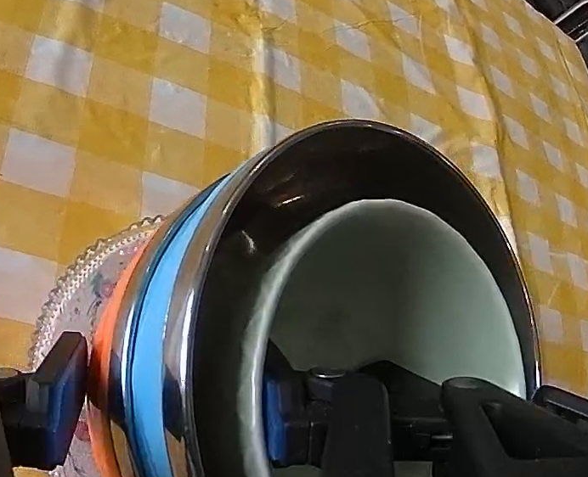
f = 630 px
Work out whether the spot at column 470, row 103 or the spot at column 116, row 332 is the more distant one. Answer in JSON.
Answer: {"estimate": "spot at column 470, row 103"}
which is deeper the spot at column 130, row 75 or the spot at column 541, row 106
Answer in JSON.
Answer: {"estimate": "spot at column 541, row 106"}
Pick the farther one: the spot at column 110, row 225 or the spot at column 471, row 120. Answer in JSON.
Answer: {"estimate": "spot at column 471, row 120"}
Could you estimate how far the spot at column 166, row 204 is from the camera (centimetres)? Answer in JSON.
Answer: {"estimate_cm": 28.2}
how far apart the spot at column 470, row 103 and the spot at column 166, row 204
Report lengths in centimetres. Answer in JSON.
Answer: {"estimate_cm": 30.7}
